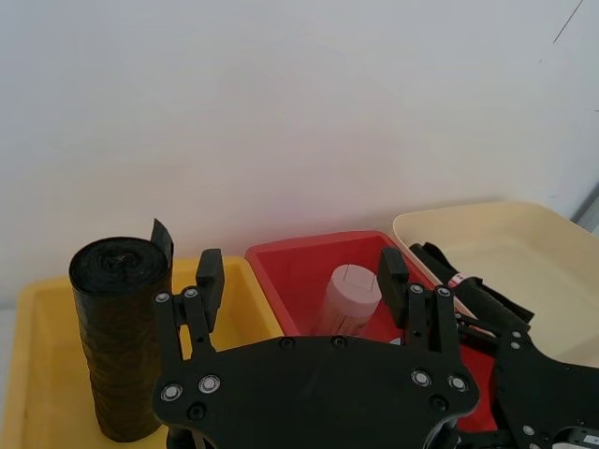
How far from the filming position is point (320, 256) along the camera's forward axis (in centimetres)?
42.1

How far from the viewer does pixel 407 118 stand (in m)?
0.432

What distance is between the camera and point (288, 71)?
0.335 meters

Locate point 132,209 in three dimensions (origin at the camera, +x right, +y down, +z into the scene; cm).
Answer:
(-15.9, -1.9, 34.9)

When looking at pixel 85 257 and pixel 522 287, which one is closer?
pixel 85 257

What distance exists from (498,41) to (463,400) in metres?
0.456

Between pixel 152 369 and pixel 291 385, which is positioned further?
pixel 152 369

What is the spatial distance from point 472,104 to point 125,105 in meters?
0.400

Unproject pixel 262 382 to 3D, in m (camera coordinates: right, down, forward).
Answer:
(-0.010, 0.042, 0.101)

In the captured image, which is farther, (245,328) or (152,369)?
(245,328)

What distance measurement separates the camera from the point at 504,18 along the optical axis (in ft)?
1.327

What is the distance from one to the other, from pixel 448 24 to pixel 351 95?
0.413ft

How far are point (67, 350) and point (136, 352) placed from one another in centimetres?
16.5

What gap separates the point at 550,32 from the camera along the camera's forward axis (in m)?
0.448

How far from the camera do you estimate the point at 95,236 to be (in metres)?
0.350

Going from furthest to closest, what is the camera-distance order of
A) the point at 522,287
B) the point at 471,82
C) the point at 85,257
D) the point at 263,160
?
the point at 522,287 → the point at 471,82 → the point at 263,160 → the point at 85,257

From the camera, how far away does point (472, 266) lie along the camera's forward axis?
56.1cm

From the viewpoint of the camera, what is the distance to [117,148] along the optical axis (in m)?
0.310

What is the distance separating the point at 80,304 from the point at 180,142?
18.8 centimetres

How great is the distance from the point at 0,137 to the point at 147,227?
13.7 centimetres

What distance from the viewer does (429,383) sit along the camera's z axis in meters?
0.101

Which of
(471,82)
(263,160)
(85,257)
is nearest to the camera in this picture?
(85,257)

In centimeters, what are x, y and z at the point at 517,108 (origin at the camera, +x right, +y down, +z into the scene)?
(30.1, -16.8, 50.7)
